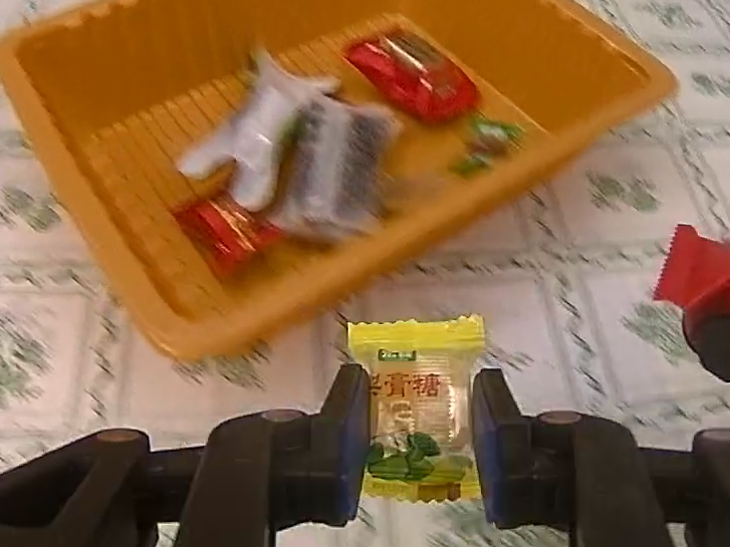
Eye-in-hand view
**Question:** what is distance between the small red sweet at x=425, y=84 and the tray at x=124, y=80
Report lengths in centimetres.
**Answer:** Approx. 15.8 cm.

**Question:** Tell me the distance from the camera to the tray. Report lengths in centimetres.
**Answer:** Approx. 36.5 cm.

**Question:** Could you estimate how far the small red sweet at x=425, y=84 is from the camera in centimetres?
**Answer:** Approx. 38.1 cm.

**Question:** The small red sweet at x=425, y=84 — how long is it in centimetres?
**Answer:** Approx. 6.6 cm.

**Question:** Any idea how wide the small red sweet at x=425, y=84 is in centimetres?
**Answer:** Approx. 3.8 cm.

